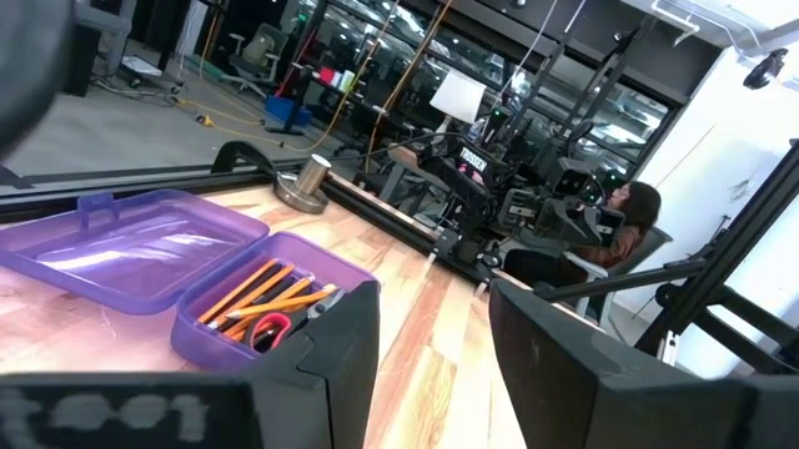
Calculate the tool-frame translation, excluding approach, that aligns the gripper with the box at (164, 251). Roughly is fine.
Shift 24 cm left and 10 cm down.
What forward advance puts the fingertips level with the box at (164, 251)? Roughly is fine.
26 cm from the fingertips.
